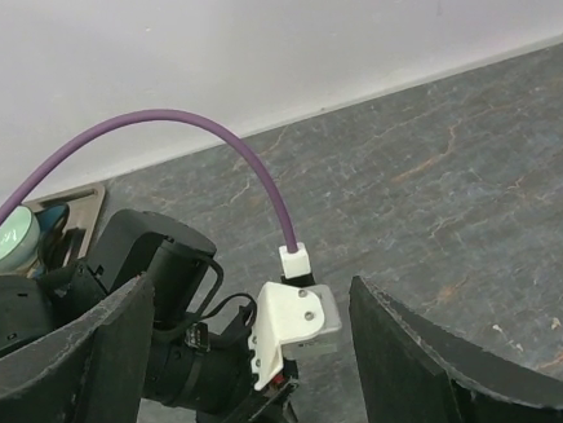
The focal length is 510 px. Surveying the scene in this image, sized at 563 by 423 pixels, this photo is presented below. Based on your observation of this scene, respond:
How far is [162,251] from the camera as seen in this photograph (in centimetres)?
30.3

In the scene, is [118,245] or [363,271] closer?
[118,245]

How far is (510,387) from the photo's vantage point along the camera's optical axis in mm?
72

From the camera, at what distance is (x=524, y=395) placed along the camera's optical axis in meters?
0.068

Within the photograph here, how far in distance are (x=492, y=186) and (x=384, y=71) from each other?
259 millimetres

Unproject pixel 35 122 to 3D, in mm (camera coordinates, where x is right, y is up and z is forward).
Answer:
(-389, 141, 778)

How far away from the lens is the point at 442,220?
560 millimetres

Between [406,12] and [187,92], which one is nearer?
[406,12]

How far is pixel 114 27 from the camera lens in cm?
67.0

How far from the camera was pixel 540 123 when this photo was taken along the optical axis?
1.969 ft

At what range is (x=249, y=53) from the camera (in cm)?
70.8

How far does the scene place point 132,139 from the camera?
808mm

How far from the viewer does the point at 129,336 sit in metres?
0.117

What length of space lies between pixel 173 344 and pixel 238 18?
1.577 ft

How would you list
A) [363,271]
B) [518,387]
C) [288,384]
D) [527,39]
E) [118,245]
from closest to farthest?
[518,387], [118,245], [288,384], [363,271], [527,39]

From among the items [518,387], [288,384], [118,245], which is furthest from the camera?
[288,384]

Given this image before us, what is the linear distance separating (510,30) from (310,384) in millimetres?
542

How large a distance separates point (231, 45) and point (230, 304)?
1.164 feet

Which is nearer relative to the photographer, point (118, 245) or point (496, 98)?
point (118, 245)

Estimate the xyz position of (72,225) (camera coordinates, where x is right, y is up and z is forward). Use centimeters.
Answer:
(-32.9, -2.2, 77.8)

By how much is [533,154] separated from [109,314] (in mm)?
572

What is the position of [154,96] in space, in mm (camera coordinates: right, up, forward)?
(-191, 172, 752)

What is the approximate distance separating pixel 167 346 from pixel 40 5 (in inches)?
20.96
